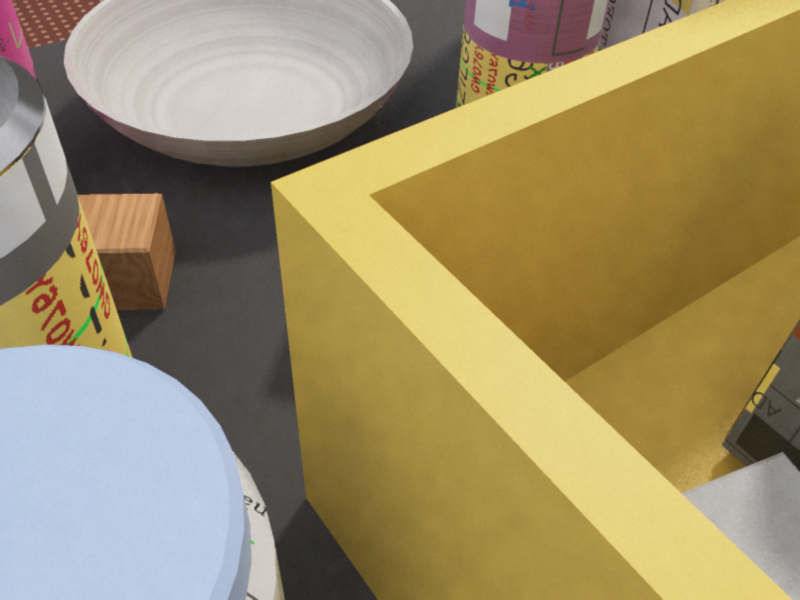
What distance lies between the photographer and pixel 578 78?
0.185m

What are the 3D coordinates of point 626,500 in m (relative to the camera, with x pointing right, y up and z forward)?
(0.031, -0.028, 0.112)

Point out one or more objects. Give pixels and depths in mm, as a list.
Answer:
- bowl [238,73]: 395 mm

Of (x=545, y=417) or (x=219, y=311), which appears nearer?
(x=545, y=417)

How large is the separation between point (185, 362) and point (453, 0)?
0.925 ft

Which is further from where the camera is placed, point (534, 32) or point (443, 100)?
point (443, 100)

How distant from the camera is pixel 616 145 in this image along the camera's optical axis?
0.650 ft

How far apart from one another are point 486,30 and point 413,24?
0.498ft

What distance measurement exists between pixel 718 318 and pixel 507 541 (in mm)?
190

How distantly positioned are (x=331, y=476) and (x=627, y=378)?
11.6cm

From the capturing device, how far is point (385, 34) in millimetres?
375

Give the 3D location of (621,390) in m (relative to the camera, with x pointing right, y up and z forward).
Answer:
(0.074, -0.030, 0.271)

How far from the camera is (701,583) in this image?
10.4 cm

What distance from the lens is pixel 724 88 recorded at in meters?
0.213

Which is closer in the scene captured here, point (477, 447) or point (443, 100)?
point (477, 447)

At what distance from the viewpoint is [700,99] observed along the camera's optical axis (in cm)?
20.9

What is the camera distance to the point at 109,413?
135 mm

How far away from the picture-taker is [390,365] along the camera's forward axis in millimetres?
145
